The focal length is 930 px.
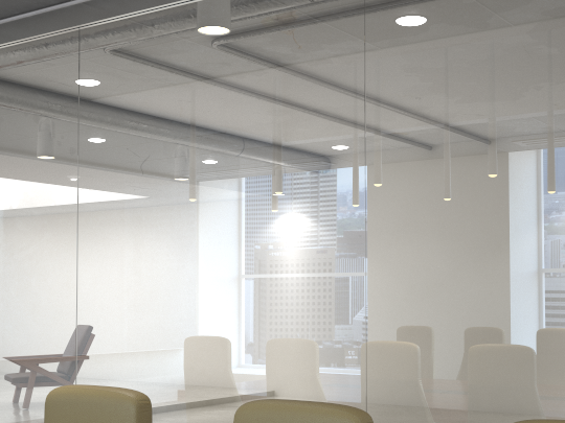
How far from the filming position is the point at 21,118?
598 centimetres

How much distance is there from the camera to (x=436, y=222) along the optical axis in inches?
167

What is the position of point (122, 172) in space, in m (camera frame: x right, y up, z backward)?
(-0.93, 0.22, -5.42)

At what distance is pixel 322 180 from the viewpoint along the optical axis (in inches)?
182

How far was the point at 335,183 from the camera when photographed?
4573 mm

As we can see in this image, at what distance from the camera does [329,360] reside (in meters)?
4.51

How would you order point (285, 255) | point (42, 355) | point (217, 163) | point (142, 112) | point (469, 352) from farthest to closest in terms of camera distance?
1. point (42, 355)
2. point (142, 112)
3. point (217, 163)
4. point (285, 255)
5. point (469, 352)

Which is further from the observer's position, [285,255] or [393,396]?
[285,255]

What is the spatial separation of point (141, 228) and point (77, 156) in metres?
0.71

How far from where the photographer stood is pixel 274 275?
4739 millimetres

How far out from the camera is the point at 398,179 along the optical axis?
4374 mm

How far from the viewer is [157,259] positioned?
5.22m

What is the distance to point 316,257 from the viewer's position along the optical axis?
181 inches

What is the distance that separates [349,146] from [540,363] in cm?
139

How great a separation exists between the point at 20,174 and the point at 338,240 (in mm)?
2429

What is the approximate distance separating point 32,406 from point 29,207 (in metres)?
1.25

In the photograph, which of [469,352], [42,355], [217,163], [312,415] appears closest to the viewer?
[312,415]

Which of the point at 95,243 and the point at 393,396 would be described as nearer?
the point at 393,396

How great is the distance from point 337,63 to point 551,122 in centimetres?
115

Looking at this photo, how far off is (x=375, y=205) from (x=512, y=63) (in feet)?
2.97

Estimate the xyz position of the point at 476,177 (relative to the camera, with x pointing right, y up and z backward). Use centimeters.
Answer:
(87, 15, -415)

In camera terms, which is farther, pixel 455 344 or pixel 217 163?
pixel 217 163

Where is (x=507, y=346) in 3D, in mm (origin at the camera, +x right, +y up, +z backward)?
(979, -586, -3992)
